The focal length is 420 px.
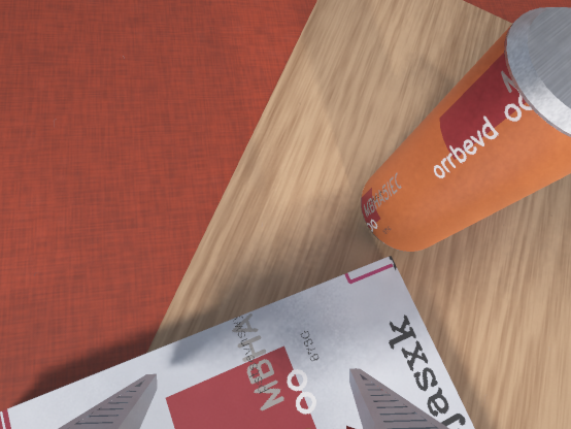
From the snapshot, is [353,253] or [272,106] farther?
[272,106]

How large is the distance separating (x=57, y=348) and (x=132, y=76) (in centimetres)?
15.5

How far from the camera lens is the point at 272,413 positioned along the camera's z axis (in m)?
0.184

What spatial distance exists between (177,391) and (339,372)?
0.072 meters

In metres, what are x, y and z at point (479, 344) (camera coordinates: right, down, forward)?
(0.108, 0.072, 0.237)

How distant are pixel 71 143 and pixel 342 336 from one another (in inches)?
6.90

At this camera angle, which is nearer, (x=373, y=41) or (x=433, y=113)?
(x=433, y=113)

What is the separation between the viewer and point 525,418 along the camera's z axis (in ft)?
0.748

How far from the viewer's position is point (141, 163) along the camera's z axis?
0.766 feet

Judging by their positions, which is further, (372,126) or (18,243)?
(372,126)

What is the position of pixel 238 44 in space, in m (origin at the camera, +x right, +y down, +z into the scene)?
(-0.031, -0.111, 0.274)

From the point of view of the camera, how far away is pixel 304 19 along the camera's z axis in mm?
293

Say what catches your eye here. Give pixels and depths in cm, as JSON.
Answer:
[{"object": "can", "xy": [500, 131], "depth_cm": 14.0}]

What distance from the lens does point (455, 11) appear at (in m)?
0.324

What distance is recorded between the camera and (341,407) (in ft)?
0.625

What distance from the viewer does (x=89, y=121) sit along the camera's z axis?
0.236 metres

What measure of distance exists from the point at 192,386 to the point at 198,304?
43 millimetres

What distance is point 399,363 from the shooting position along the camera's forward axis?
20.2 centimetres
